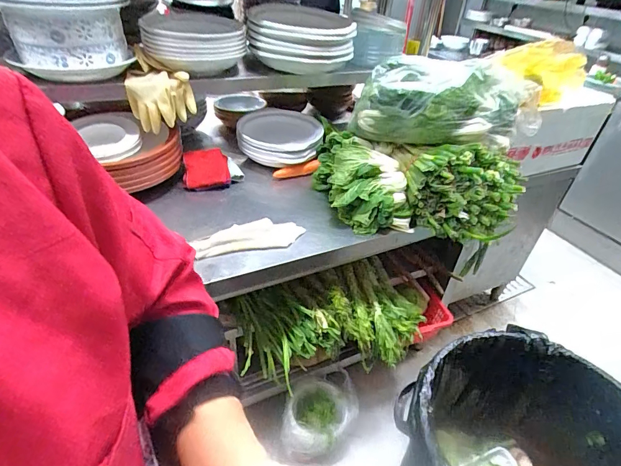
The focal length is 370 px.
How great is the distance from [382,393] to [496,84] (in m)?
1.208

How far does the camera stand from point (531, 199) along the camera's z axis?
1.579 m

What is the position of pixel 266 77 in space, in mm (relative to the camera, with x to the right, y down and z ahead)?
(-158, -561, 1342)

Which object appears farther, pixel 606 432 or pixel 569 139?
pixel 569 139

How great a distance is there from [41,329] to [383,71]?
3.863 ft

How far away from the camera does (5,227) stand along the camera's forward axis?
0.179 metres

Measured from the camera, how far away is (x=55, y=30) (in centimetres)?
87.1

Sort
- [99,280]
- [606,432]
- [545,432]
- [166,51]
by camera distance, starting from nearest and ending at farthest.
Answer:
[99,280] → [606,432] → [545,432] → [166,51]

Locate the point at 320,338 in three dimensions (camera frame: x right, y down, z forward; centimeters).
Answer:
(3.1, 31.4, 110.9)

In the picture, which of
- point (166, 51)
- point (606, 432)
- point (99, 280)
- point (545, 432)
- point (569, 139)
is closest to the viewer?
point (99, 280)

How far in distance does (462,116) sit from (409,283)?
65.6 centimetres

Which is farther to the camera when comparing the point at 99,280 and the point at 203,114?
the point at 203,114

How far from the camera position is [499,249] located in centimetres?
176.4

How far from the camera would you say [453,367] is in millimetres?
922

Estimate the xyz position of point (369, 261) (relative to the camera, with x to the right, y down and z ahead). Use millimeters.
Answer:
(207, 98, 1297)

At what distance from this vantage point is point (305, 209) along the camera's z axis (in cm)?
117.7

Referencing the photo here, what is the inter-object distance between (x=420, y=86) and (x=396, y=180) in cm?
28.5

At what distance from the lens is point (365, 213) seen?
1.050m

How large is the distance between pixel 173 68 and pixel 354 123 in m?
0.588

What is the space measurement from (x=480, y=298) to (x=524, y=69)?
126.3 cm

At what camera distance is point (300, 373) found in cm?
129.7

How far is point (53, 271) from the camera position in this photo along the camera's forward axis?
19.5 cm

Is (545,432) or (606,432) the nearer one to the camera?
(606,432)
